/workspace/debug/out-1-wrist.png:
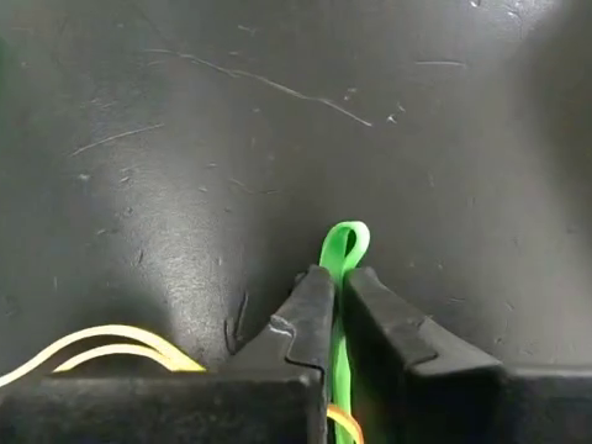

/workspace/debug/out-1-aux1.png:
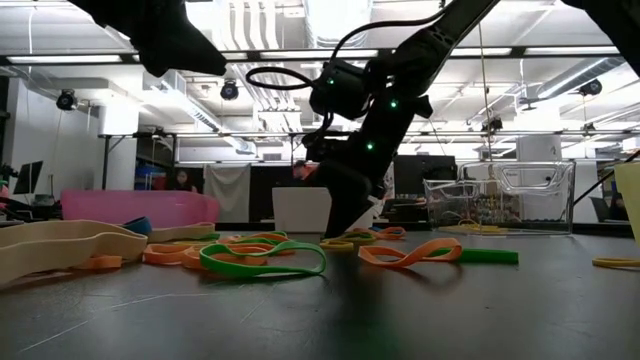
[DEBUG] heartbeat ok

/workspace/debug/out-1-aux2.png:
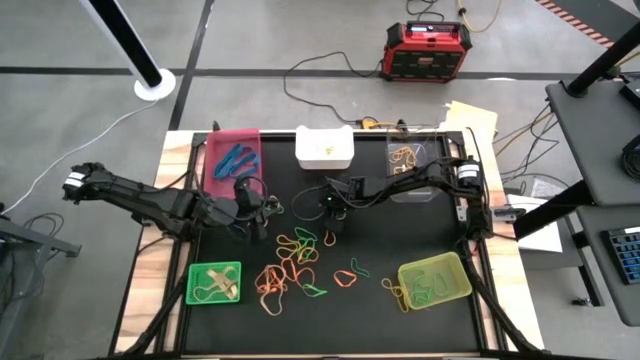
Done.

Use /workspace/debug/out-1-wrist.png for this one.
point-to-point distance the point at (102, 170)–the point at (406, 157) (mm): 72
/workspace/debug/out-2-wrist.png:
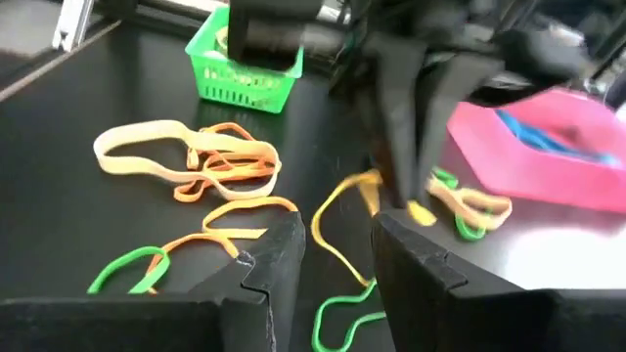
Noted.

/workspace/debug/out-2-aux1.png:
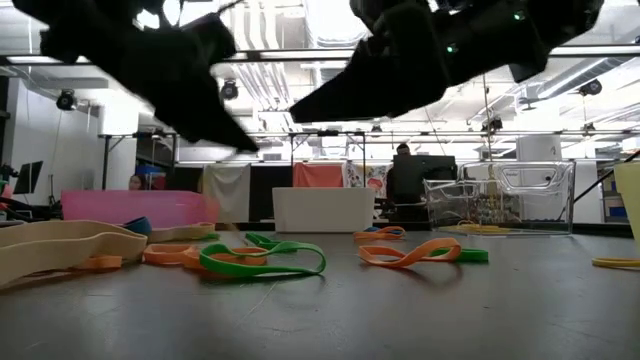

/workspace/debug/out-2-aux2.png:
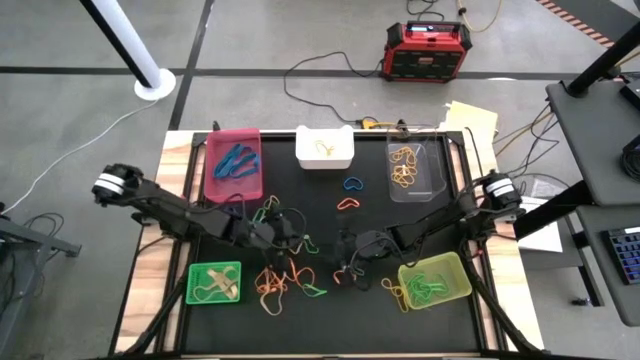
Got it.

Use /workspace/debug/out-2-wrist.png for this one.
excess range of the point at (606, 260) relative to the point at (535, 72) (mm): 147
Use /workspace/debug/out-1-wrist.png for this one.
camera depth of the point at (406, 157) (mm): 98
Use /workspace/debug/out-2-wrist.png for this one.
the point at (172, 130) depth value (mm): 280
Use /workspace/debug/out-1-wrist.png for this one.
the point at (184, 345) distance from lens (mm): 91
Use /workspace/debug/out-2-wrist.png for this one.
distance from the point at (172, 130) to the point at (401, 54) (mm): 214
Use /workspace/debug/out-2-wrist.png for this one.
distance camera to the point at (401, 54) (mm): 144
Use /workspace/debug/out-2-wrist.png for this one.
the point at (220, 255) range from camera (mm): 216
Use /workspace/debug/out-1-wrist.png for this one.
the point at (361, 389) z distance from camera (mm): 83
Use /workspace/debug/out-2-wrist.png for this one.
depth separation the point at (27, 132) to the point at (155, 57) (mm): 136
